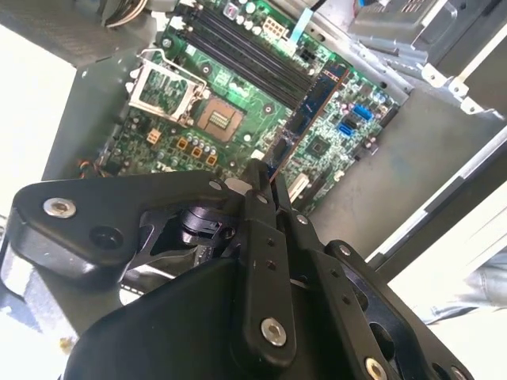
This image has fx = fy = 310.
Prompt: Does the processor chip at (220, 119) stretch wider than 20 millimetres?
Response: Yes

Prompt: depth from camera for the processor chip at (220, 119)
Response: 338 millimetres

